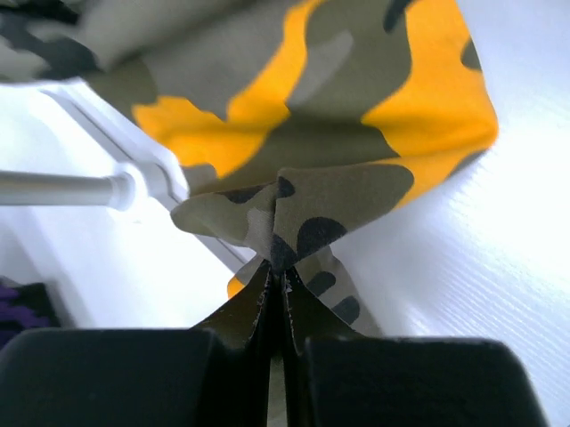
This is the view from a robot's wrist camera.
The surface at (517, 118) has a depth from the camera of 20.5 centimeters.
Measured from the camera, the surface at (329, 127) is 19.7 centimeters away.
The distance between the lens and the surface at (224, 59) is 18.8 centimeters.
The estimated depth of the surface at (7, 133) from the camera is 44.6 centimeters.
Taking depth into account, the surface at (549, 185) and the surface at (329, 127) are 13.0 centimeters apart.
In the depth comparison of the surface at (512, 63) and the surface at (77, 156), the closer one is the surface at (512, 63).
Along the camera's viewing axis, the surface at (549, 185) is 19.8 centimeters out.
